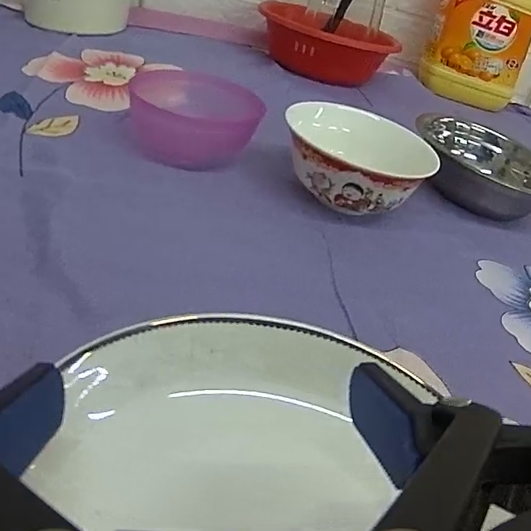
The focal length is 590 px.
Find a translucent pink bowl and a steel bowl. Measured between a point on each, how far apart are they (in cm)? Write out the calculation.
Translucent pink bowl: at (184, 123), depth ≈ 38.3 cm
Steel bowl: at (497, 194), depth ≈ 43.3 cm
Difference across the image ≈ 24.4 cm
Depth difference = 43.3 − 38.3 = 5.0 cm
Distance = √(difference across the image² + depth difference²) = √(24.4² + 5.0²) = 24.9 cm
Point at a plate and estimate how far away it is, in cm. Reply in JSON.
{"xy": [197, 423], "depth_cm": 20.6}
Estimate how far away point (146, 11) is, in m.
0.768
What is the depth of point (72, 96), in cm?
48.3
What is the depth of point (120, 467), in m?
0.187
